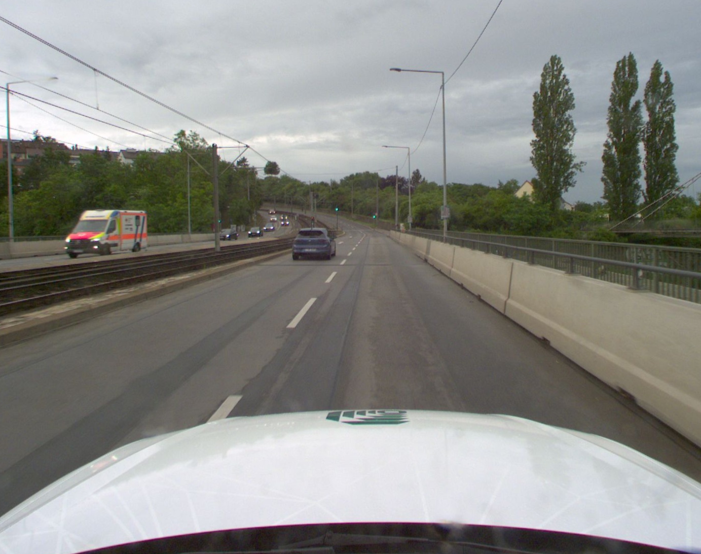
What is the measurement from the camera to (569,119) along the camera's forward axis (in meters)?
70.4

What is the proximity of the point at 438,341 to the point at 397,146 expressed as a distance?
53.5m

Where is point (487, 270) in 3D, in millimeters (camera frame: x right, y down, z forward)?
(2804, -143, 10015)

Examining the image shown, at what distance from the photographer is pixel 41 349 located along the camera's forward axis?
6.55m

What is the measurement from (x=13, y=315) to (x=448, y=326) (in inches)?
316

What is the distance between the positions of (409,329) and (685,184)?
263ft

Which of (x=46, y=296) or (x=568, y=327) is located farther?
(x=46, y=296)

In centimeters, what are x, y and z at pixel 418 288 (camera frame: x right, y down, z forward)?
(169, 26, 1213)

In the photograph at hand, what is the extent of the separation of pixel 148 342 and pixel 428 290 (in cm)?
674

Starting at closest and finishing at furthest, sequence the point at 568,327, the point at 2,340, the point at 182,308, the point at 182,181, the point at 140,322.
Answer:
the point at 568,327 → the point at 2,340 → the point at 140,322 → the point at 182,308 → the point at 182,181

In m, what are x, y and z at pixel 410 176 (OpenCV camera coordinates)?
(7.22, -11.88, 57.73)

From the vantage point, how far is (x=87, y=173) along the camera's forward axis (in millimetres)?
73977

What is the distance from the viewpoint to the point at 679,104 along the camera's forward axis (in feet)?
223

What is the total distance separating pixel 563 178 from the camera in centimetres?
7364

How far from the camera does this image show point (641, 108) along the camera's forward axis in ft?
230

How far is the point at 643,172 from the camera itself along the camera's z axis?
7081cm

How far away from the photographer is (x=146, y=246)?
32.3 metres

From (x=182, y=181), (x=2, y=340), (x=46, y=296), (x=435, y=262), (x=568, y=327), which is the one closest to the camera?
(x=568, y=327)

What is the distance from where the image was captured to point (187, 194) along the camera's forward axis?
69.8m

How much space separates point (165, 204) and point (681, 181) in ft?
253

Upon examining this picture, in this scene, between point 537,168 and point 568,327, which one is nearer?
point 568,327

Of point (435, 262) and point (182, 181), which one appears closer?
point (435, 262)

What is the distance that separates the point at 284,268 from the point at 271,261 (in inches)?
146
